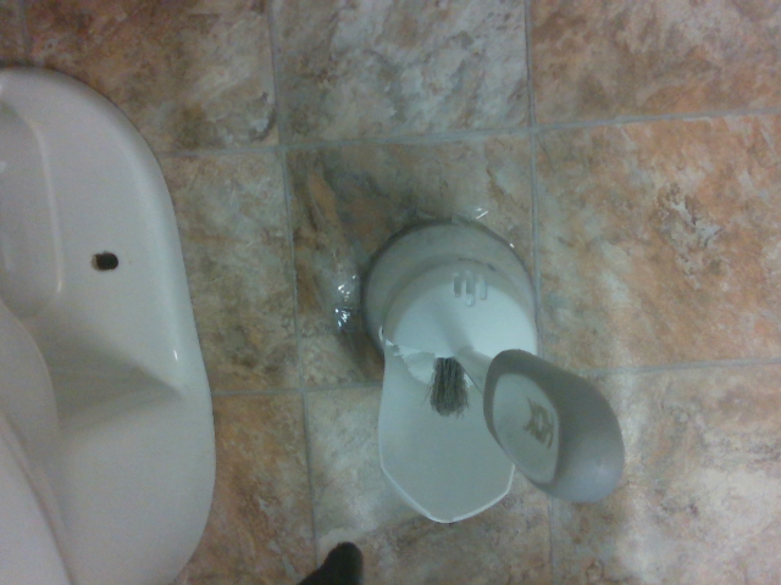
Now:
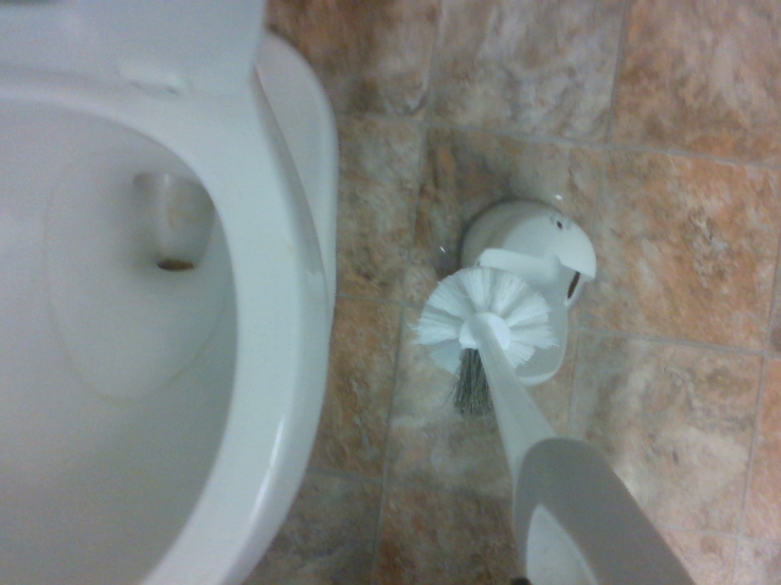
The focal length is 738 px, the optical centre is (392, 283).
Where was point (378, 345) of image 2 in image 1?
[287, 447]
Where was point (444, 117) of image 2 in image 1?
[306, 134]
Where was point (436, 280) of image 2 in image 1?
[339, 351]
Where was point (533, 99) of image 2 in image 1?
[421, 85]
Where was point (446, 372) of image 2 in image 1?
[377, 464]
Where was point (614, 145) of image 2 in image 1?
[541, 126]
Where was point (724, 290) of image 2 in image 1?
[723, 287]
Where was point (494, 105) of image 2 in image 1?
[369, 103]
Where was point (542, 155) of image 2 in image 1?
[447, 158]
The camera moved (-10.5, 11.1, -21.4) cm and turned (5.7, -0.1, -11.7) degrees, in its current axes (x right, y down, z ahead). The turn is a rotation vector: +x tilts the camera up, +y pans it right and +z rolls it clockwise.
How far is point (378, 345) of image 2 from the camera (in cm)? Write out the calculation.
In image 1: (287, 447)
Lens distortion: small
Without the rotation = (287, 447) rotated by (-5.7, 0.1, 11.7) degrees = (246, 500)
Shift in y = 500 - 345 = 155 px
Pixels from centre = 500 - 283 = 217 px
Depth = (focal length · move down - pixels from centre · move ahead) / shift = (738 · 11.1 - 217 · (-21.4)) / 155 = (8191.8 - (-4643.8)) / 155 = 12835.6 / 155 = 82.8 cm
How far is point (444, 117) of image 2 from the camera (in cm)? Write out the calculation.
In image 1: (306, 134)
Lens distortion: small
Without the rotation = (306, 134) rotated by (-5.7, 0.1, 11.7) degrees = (333, 195)
Shift in x = 333 - 444 = -111 px
Pixels from centre = 333 - 392 = -59 px
Depth = (focal length · move right - pixels from centre · move ahead) / shift = (738 · (-10.5) - (-59) · (-21.4)) / (-111) = (-7749 - 1262.6) / (-111) = -9011.6 / (-111) = 81.2 cm
